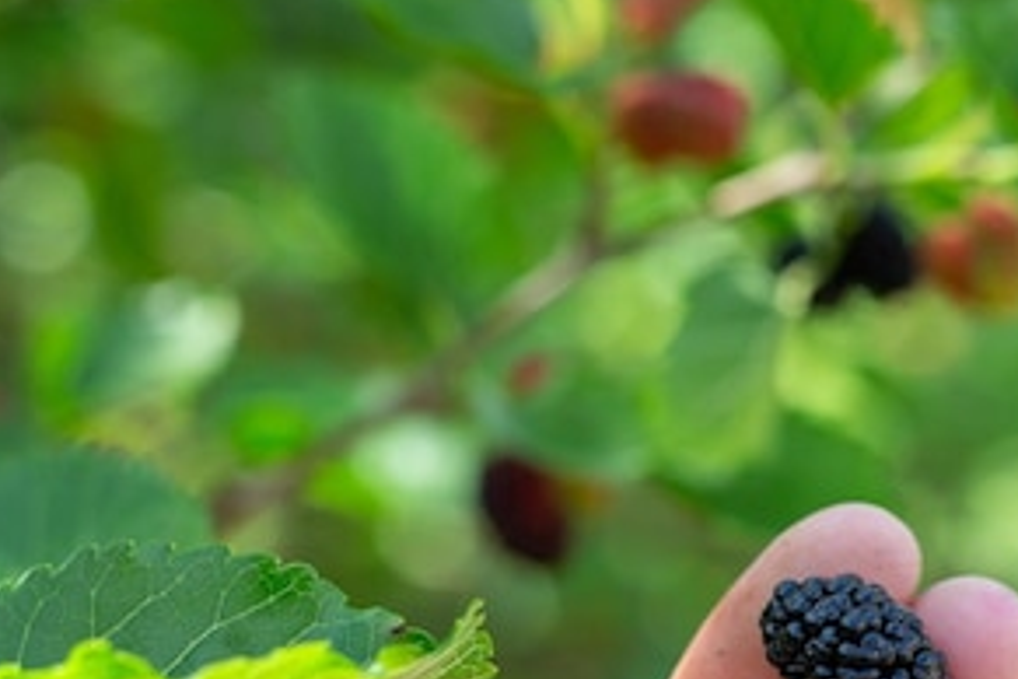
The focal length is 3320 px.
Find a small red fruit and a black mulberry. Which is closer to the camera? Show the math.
Small red fruit: at (680, 117), depth ≈ 51.2 cm
Black mulberry: at (858, 670), depth ≈ 38.8 cm
Comparison: 38.8 < 51.2
Closer: black mulberry
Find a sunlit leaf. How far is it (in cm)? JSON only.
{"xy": [173, 659], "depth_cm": 35.5}
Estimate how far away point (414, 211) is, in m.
0.555
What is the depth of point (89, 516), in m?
0.438
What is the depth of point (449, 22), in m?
0.501
